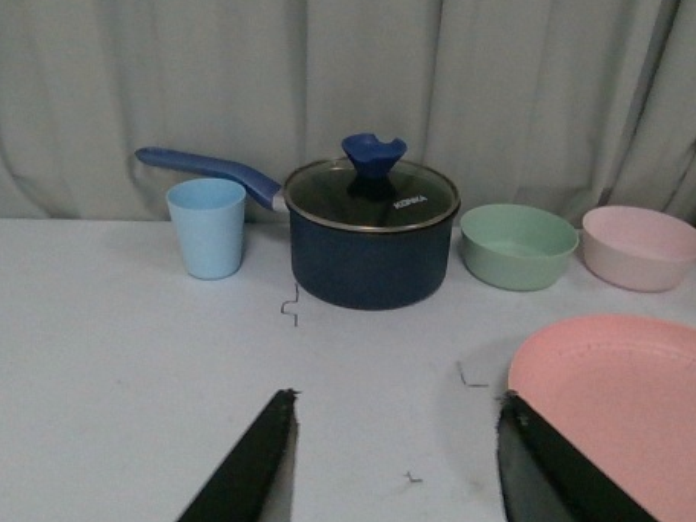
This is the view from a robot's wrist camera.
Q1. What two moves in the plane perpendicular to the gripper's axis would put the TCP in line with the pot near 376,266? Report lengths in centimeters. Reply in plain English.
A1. Aligning the claw with the pot near 376,266 in the tool frame takes 3.3 centimeters right and 19.9 centimeters down.

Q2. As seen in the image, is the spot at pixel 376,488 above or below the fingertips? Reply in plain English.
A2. The spot at pixel 376,488 appears below the fingertips in the image.

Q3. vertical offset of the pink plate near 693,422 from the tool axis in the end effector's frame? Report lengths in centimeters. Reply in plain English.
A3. For the arm to point straight at the pink plate near 693,422, its up/down shift in gripper coordinates is 25.0 centimeters down.

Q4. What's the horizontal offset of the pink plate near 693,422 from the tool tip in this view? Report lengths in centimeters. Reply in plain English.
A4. The TCP must translate sideways to align with the pink plate near 693,422, by 25.9 centimeters right.

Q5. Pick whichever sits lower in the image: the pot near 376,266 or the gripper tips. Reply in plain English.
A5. In the image, the gripper tips appear lower than the pot near 376,266.

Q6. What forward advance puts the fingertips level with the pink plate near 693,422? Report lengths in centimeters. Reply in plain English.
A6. The axial distance from the jaws to the pink plate near 693,422 is 24.9 centimeters.

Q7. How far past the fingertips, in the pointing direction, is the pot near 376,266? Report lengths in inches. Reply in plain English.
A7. The axial distance from the jaws to the pot near 376,266 is 15.3 inches.

